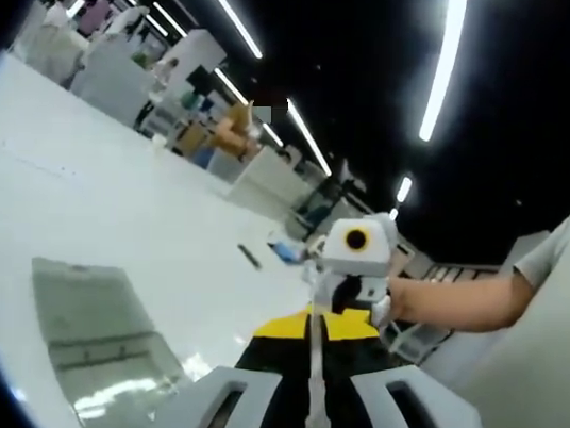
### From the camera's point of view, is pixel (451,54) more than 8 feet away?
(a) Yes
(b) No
b

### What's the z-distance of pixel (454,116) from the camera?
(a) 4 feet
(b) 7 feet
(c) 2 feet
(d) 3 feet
b

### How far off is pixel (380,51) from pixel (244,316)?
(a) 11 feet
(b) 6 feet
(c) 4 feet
a

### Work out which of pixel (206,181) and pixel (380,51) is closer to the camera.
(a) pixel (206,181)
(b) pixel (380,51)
a

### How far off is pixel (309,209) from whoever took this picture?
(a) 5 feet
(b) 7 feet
b

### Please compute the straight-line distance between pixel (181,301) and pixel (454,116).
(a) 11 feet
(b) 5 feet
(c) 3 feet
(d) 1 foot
a

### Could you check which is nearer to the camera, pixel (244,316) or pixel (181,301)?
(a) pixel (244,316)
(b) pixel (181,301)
b

